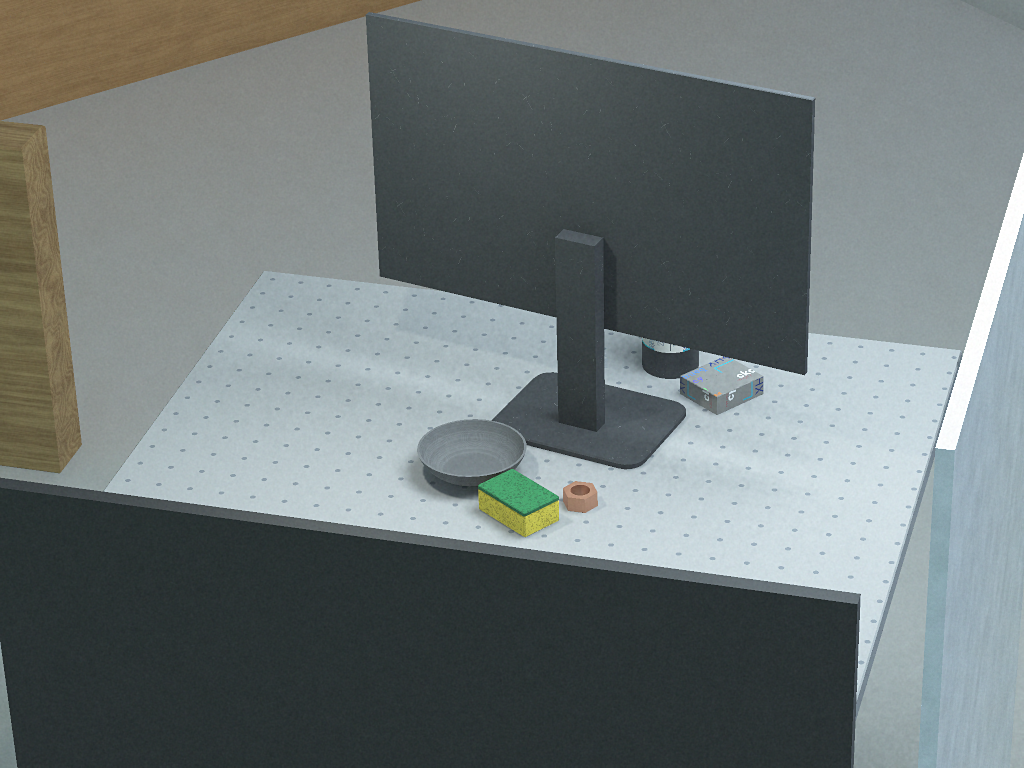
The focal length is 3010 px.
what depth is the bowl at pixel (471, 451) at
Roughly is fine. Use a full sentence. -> The image puts the bowl at pixel (471, 451) at a depth of 3.8 m.
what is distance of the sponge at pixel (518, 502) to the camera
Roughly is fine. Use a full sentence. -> The depth of the sponge at pixel (518, 502) is 3.7 m.
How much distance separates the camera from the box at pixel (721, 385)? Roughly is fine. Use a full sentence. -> The box at pixel (721, 385) sits 3.9 m from the camera.
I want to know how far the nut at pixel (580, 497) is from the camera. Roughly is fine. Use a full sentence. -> The nut at pixel (580, 497) lies at roughly 3.7 m from the camera.
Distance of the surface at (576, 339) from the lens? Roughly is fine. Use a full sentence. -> Along the camera's viewing axis, the surface at (576, 339) is 3.8 m out.
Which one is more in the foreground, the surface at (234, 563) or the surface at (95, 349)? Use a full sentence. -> Of the surface at (234, 563) and the surface at (95, 349), the shallower in depth is the surface at (234, 563).
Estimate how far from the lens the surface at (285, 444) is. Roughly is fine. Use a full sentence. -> The estimated depth of the surface at (285, 444) from the camera is 3.9 m.
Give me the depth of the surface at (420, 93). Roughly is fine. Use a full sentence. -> The image puts the surface at (420, 93) at a depth of 3.8 m.
